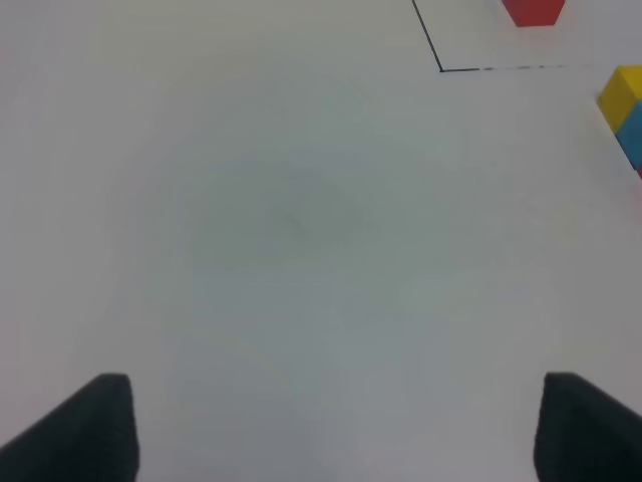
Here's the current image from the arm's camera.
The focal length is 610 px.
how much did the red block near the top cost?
can't tell from a photo
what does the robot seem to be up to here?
probably moving or sorting coloured blocks
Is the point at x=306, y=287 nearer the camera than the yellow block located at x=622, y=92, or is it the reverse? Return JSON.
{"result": "point at x=306, y=287"}
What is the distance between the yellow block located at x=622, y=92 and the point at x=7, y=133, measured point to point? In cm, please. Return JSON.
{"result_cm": 44.9}
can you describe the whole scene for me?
it's a mostly empty, pale tabletop seen from above, with two dark gripper fingers poking in at the bottom corners. a red block sits near the top right beside some thin black lines on the surface. yellow and blue blocks are partly cut off at the right edge, with a bit of red just below them.
